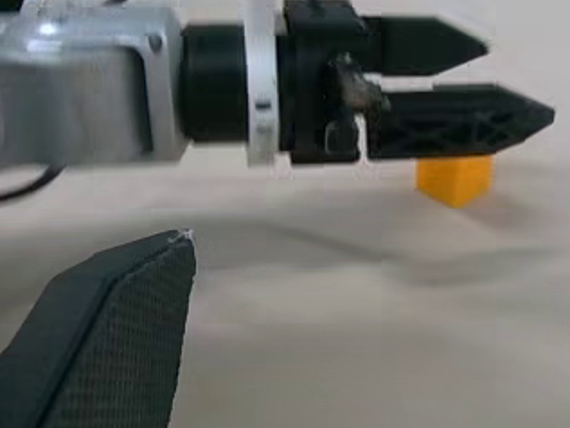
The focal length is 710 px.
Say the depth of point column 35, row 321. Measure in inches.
2.9 in or so.
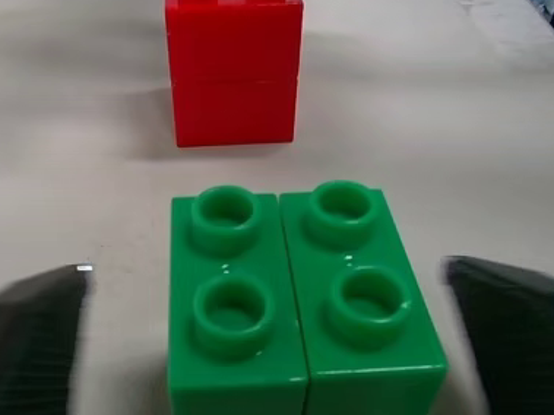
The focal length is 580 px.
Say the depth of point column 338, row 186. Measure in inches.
3.5 in or so.
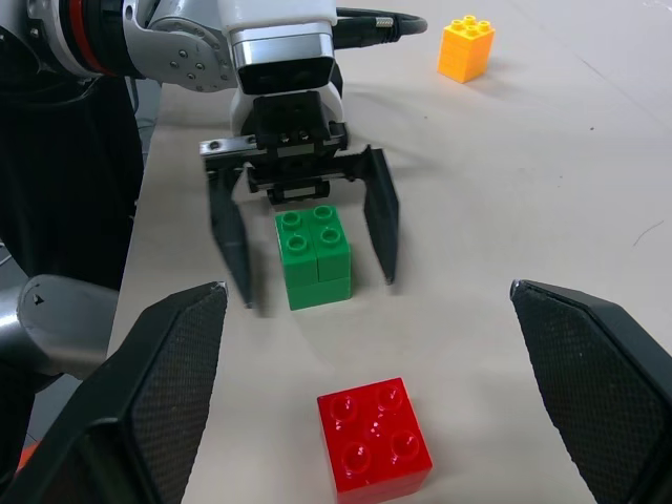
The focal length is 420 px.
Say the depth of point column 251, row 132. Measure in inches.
9.0 in or so.
